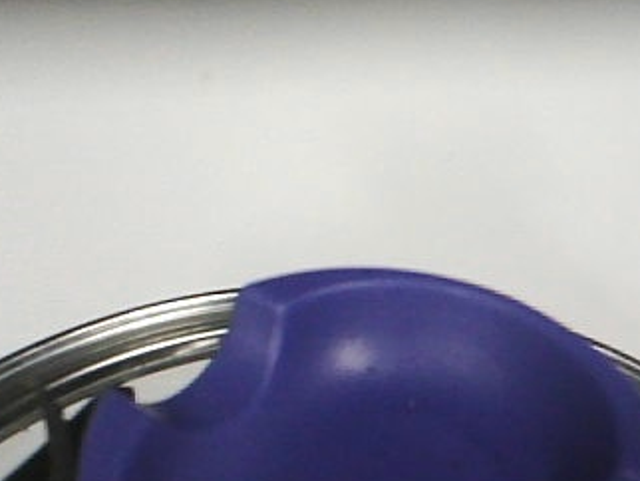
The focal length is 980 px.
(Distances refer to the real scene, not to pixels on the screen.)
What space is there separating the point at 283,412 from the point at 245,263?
1.014ft

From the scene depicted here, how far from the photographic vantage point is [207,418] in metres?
0.115

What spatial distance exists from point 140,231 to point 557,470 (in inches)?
12.53

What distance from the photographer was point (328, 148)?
0.405m

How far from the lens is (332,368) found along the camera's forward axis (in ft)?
0.403

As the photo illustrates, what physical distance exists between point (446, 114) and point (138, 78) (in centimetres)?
12.5

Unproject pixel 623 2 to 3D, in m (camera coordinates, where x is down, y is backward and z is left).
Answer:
(-0.097, -0.391, -0.124)

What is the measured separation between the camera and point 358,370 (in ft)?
0.404

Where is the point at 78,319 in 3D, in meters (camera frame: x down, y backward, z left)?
(0.033, -0.427, 0.102)

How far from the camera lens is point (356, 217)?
42.2cm

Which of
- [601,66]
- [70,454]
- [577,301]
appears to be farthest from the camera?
[577,301]

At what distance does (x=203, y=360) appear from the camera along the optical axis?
0.625 ft

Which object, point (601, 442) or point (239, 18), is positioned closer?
point (601, 442)

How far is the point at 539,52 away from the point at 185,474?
32.3cm

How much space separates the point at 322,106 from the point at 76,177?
0.102 m

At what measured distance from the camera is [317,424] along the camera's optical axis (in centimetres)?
11.7

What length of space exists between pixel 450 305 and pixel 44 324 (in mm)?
328

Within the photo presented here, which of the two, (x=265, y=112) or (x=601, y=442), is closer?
(x=601, y=442)

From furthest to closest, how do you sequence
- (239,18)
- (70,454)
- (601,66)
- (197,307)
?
(601,66), (239,18), (197,307), (70,454)

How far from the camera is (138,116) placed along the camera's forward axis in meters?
0.387

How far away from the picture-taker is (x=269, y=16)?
37.6cm

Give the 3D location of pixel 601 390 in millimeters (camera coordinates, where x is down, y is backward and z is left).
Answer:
(17, -112, -32)

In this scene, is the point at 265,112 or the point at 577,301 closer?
the point at 265,112
